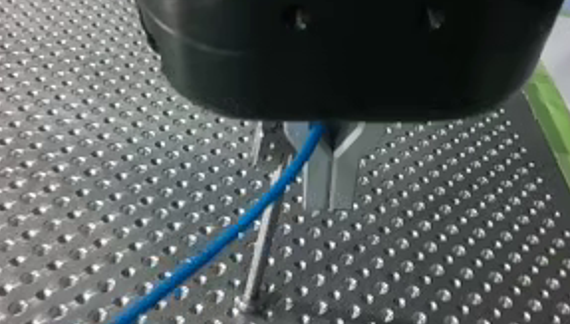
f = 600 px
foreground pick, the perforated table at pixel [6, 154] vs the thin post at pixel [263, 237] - The thin post
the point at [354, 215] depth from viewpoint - 16.3 inches
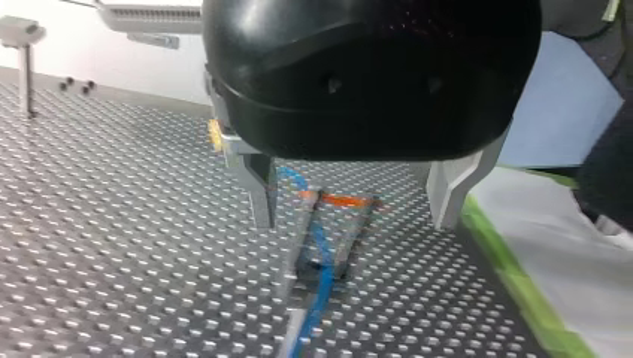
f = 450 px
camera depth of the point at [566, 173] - 35.3 inches
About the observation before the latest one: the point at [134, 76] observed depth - 19.7 inches
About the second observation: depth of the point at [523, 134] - 35.6 inches
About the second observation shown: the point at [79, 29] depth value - 26.8 inches
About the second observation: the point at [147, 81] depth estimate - 28.3 inches
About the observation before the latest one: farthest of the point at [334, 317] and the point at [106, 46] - The point at [106, 46]
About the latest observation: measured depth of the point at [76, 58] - 27.3 inches
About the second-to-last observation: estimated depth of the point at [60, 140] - 16.6 inches
